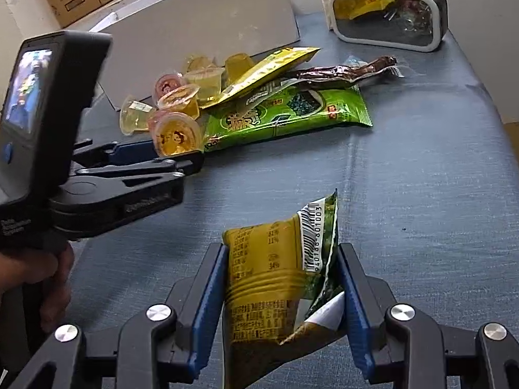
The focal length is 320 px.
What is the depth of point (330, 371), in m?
0.127
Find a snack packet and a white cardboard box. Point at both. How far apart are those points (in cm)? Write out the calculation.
Snack packet: pixel (296, 110), depth ≈ 25.4 cm
White cardboard box: pixel (233, 7), depth ≈ 36.4 cm
Difference in the image plane ≈ 17.4 cm
Depth difference = 36.4 − 25.4 = 11.0 cm
Distance = √(difference in the image plane² + depth difference²) = √(17.4² + 11.0²) = 20.6 cm
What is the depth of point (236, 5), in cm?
36.4
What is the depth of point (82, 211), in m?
0.125
